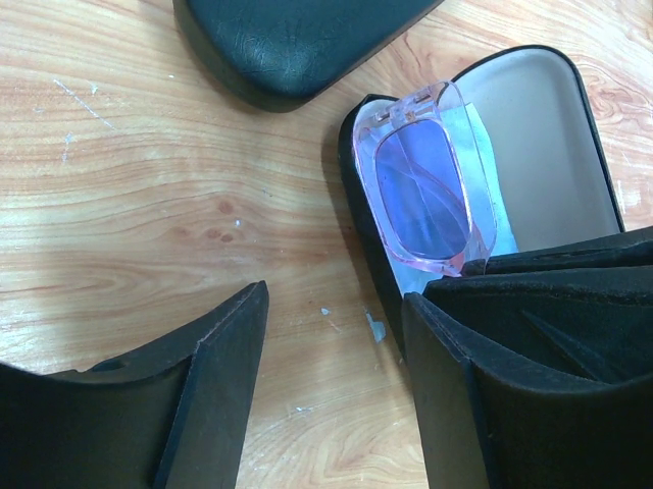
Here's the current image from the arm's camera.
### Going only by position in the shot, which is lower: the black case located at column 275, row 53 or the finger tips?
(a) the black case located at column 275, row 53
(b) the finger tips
b

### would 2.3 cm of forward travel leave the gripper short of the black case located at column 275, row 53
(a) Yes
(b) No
a

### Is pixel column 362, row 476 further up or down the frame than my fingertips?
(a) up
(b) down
b

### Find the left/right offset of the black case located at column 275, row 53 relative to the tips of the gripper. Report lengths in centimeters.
left 1.9 cm

